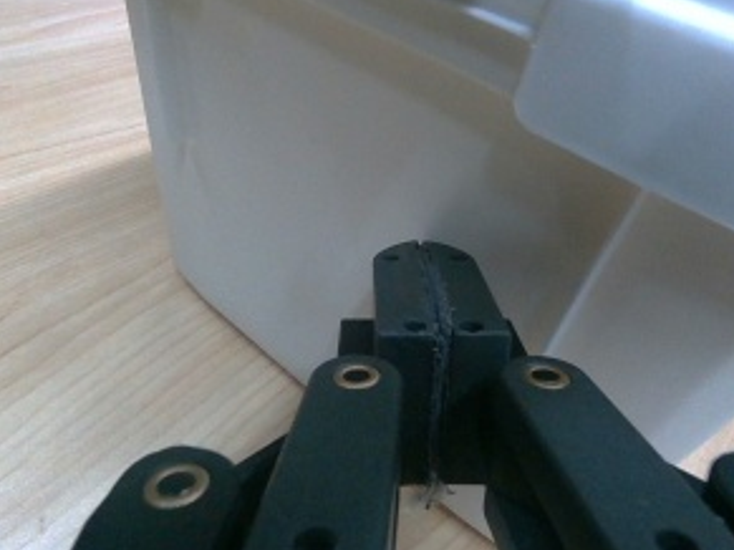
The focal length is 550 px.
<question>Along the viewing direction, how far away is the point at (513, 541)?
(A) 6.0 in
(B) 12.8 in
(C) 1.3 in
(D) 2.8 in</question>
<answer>D</answer>
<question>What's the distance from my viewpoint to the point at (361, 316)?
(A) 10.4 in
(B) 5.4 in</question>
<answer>B</answer>
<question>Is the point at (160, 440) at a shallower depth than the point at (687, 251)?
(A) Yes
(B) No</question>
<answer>B</answer>
